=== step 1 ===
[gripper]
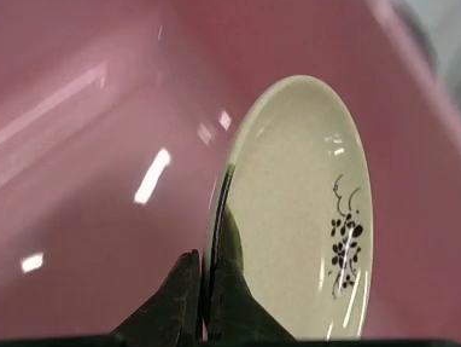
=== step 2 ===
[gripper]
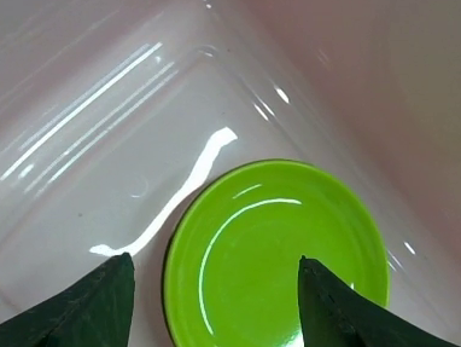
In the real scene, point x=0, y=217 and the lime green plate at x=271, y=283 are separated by 6.5 inches, point to point.
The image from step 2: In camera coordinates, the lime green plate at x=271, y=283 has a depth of 11.7 inches.
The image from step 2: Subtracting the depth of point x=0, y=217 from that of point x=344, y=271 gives 2.0 inches.
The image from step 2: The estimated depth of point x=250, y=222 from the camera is 11.6 inches.
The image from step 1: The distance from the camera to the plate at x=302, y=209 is 7.9 inches.
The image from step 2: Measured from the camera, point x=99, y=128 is 11.3 inches away.
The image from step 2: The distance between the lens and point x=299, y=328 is 11.7 inches.
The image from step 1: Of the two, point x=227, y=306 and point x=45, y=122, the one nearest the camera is point x=227, y=306.
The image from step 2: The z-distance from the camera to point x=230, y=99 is 12.6 inches.
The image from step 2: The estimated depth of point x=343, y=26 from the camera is 11.2 inches.
